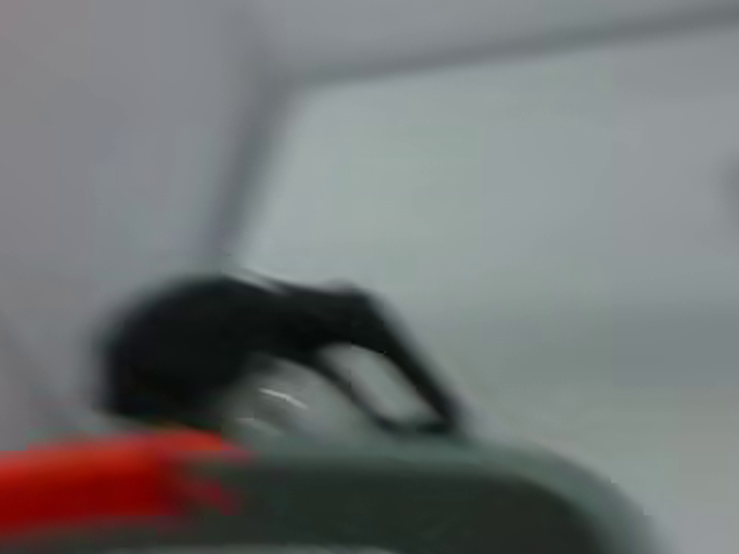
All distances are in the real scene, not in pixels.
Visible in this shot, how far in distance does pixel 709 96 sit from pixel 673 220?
0.347 ft

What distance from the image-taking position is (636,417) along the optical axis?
0.551 metres

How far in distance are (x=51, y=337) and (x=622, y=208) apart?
30.4 centimetres

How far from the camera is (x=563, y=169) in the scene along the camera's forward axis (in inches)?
27.55

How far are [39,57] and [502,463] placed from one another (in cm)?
35.9

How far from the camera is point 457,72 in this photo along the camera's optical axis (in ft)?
2.652

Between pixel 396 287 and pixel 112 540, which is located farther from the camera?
pixel 396 287

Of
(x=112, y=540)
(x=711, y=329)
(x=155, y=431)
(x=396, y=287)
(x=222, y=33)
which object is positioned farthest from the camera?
(x=222, y=33)

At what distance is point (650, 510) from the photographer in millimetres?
511

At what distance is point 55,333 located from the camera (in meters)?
0.547

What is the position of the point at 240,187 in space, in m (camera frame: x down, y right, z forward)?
(-0.055, -0.079, 0.759)

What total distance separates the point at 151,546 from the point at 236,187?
1.374ft

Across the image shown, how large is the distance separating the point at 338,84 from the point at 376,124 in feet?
0.222

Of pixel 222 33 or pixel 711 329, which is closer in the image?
pixel 711 329

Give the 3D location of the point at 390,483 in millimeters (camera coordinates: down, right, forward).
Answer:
(53, 5, 313)

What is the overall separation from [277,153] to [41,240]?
0.273 meters

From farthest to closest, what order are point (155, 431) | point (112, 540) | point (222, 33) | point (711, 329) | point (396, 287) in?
1. point (222, 33)
2. point (396, 287)
3. point (711, 329)
4. point (155, 431)
5. point (112, 540)

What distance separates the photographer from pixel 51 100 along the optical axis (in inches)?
22.66

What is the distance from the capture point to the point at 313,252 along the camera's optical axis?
2.327ft

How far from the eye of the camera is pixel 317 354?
489mm

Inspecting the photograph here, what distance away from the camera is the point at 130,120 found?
0.642m

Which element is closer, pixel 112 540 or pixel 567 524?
pixel 567 524

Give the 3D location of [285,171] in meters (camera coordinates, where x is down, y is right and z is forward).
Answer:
(-0.066, -0.053, 0.780)
